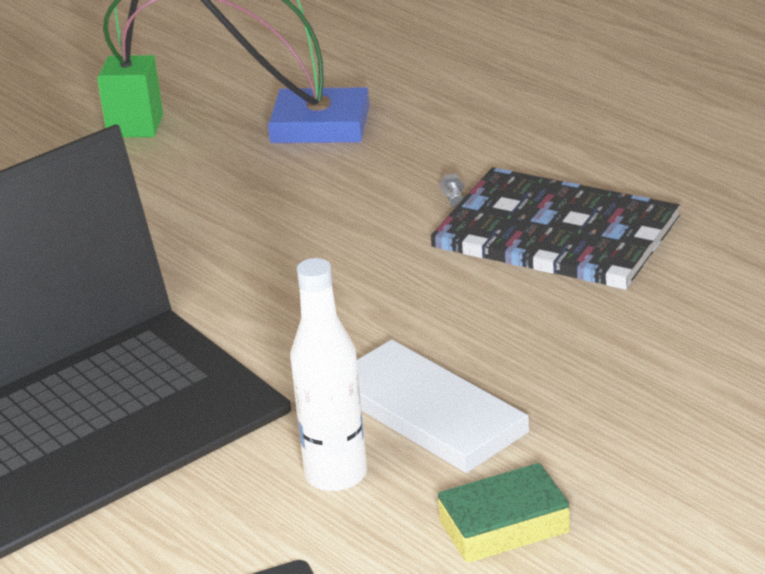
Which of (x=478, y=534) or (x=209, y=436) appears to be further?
(x=209, y=436)

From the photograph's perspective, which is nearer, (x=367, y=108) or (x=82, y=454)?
(x=82, y=454)

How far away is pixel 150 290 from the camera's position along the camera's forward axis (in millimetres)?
2191

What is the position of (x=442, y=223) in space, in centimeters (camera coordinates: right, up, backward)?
(6.7, 7.1, -230.8)

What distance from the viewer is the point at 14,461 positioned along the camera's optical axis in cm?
200.4

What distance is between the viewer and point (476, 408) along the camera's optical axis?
2008mm

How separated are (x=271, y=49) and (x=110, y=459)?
34.75 inches

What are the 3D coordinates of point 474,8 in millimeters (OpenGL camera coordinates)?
(124, 374, -2789)

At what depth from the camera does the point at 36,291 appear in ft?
6.937

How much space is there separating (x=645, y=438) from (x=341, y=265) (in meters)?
0.451

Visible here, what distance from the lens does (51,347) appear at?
2.136 m

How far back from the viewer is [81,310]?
2.148 meters

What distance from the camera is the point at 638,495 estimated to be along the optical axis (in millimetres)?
1914

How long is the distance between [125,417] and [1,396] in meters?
0.141

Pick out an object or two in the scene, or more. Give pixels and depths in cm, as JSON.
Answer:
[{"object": "book", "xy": [557, 227], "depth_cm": 228.3}, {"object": "bottle", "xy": [326, 386], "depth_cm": 188.7}]

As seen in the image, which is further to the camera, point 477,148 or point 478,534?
point 477,148

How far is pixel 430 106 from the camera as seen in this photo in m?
2.569

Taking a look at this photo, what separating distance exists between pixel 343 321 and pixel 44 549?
43.8cm
